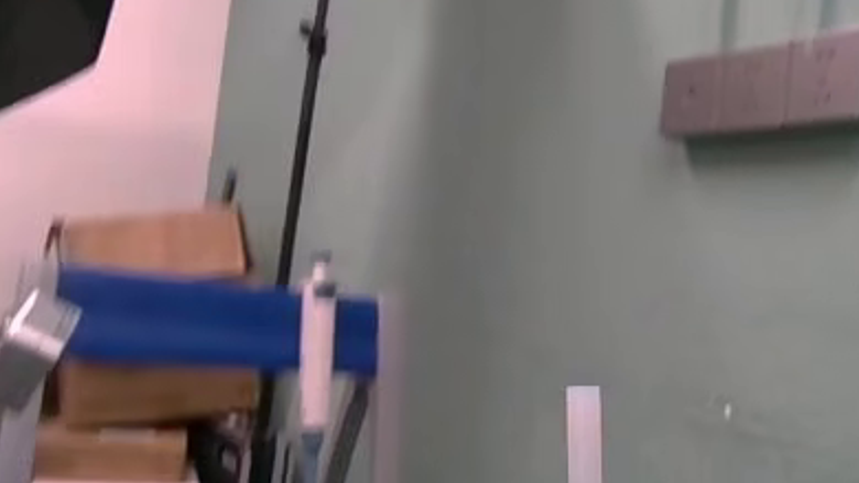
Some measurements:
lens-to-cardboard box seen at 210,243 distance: 1.820 m
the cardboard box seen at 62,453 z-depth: 1.668 m
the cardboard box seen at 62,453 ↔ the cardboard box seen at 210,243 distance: 0.491 m
